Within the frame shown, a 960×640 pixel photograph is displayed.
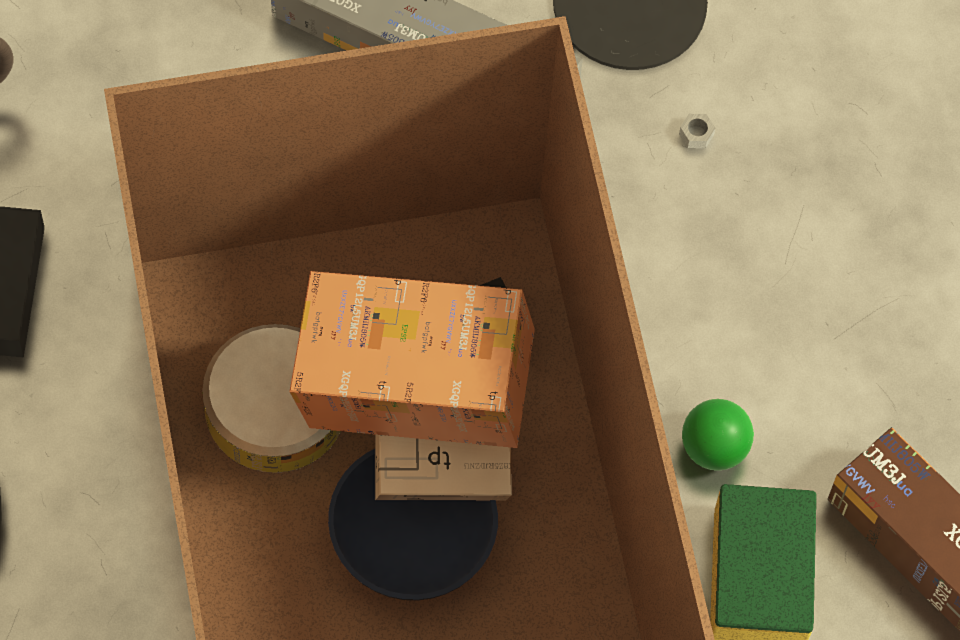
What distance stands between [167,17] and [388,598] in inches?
16.42

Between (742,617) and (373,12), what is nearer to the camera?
(742,617)

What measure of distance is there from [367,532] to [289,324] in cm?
14.5

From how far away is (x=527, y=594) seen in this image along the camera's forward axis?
1.803 meters

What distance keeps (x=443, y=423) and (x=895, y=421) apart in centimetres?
30.4

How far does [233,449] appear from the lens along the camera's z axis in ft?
5.938

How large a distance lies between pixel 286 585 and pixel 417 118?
11.20 inches

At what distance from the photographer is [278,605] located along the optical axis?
70.69 inches

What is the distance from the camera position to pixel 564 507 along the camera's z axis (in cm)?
182.6

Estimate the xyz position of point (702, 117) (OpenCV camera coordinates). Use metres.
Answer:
(0.140, -0.127, 1.929)

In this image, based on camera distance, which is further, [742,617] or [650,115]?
[650,115]

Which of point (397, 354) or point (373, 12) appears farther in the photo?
point (373, 12)

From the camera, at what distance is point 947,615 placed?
1.803 metres

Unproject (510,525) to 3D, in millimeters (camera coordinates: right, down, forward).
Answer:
(18, 122, 1821)

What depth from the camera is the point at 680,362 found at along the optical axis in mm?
1871

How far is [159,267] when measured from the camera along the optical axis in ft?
6.176

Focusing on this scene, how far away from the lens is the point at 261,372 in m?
1.818

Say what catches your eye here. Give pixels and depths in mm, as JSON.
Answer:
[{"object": "sponge", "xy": [763, 563], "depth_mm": 1778}, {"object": "can", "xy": [260, 402], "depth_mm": 1810}]
